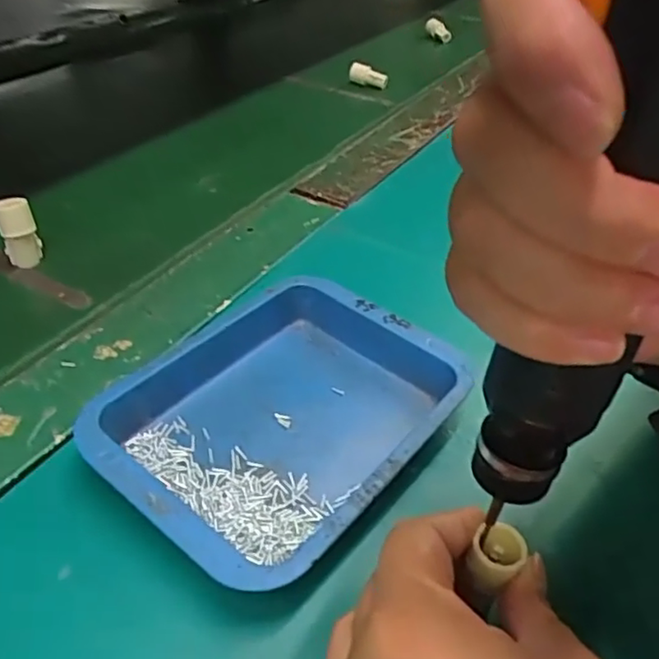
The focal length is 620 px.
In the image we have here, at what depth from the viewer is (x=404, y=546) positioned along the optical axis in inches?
7.35

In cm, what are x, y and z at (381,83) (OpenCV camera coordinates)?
(5.7, -26.7, 67.2)

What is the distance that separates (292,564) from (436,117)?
19.01 inches

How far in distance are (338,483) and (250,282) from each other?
151mm

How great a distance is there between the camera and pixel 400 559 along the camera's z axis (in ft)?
0.59

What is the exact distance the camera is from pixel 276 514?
254 millimetres

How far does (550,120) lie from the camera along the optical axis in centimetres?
11.0

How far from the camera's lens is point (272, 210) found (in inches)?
17.41

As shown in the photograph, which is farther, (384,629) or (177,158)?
(177,158)

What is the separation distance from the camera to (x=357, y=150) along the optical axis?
0.52 metres

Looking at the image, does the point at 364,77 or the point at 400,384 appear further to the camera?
the point at 364,77

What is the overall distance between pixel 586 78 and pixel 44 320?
0.38 metres

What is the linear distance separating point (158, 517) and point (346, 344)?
14.1 centimetres

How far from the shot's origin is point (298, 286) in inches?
13.36

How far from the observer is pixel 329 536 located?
0.749 feet

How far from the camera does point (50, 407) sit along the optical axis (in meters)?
0.29

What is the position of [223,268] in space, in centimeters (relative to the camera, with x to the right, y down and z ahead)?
(-6.5, -3.8, 38.3)

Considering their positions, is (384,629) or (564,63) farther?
(384,629)

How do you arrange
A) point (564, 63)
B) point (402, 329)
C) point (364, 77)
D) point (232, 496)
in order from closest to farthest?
point (564, 63)
point (232, 496)
point (402, 329)
point (364, 77)

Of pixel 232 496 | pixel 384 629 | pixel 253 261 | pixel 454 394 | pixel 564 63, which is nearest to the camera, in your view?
pixel 564 63

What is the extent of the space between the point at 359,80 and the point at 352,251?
33.8cm

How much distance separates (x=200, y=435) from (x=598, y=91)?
226 millimetres

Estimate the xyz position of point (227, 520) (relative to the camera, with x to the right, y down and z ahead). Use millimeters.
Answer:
(-41, 76, 247)
